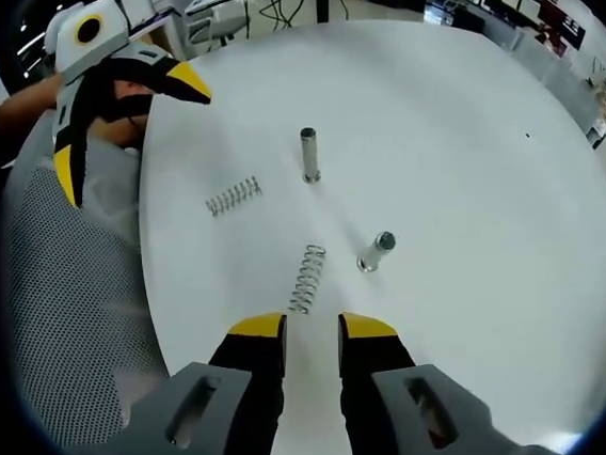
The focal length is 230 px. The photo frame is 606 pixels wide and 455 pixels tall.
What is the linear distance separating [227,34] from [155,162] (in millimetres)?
2023

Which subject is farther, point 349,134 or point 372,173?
point 349,134

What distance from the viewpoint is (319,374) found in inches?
5.54

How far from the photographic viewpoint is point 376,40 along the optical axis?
1.094 ft

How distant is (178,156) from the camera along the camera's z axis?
0.765 ft

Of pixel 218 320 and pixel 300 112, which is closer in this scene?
pixel 218 320

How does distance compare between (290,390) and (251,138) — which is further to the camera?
(251,138)

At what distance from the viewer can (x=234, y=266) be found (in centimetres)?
17.8

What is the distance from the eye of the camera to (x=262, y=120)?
242 millimetres

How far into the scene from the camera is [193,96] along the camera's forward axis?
0.454 ft

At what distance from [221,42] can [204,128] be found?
93.08 inches

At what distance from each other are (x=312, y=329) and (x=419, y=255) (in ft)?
0.341

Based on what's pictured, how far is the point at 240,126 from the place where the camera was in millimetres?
241

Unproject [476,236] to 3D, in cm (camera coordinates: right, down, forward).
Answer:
(16.4, 1.1, 16.9)

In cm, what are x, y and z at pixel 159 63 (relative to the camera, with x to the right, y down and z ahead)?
(-12.4, -13.8, 12.5)

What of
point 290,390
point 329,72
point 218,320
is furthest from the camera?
point 329,72

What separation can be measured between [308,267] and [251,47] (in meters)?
0.444

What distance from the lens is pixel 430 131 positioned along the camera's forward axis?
0.221 meters

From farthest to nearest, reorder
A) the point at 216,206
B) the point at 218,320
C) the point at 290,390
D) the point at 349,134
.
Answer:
the point at 349,134, the point at 216,206, the point at 218,320, the point at 290,390

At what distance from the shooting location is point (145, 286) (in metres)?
0.175

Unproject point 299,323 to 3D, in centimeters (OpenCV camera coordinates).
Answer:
(-0.3, 7.1, 15.7)

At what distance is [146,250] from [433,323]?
270 millimetres

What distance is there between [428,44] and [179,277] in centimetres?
64.3
